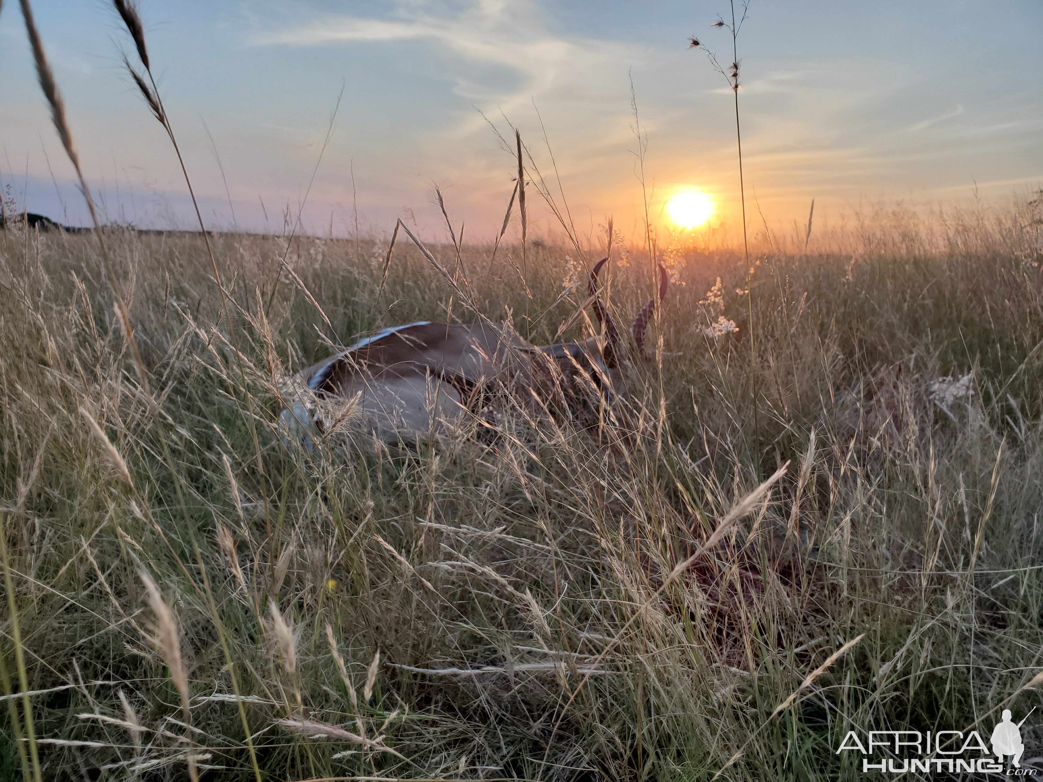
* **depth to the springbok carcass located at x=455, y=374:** 2.0 m
